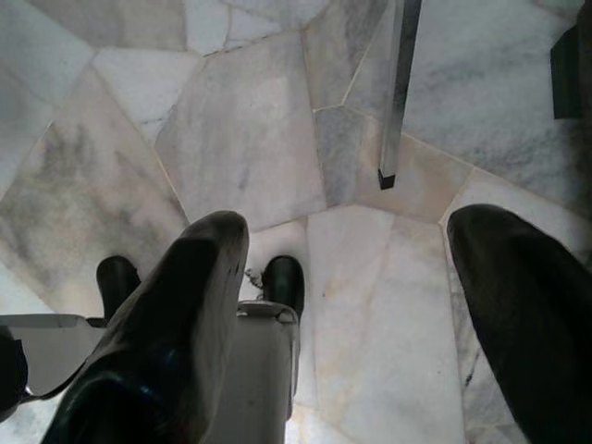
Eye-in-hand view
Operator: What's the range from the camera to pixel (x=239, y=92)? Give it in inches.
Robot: 25.5
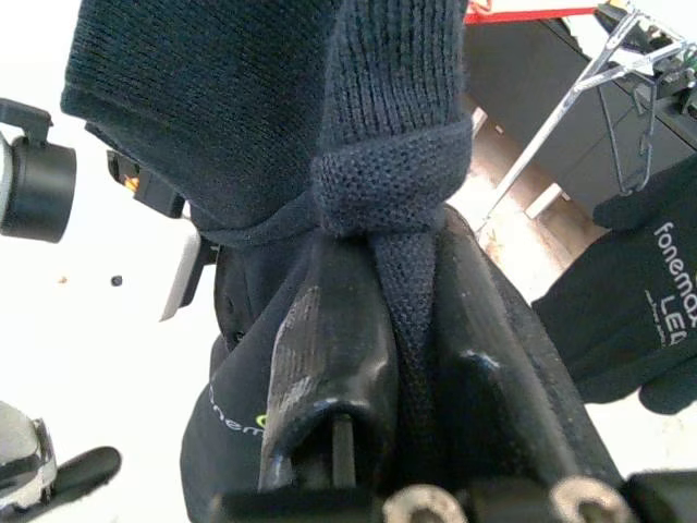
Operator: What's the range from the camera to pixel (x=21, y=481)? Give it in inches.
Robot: 19.8
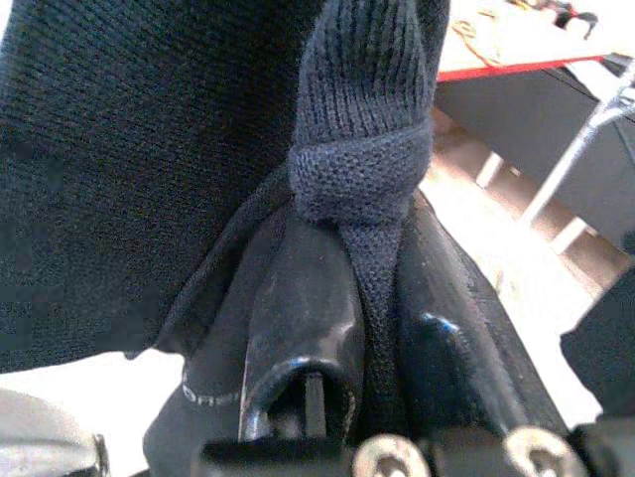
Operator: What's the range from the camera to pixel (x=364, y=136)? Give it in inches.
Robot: 2.4
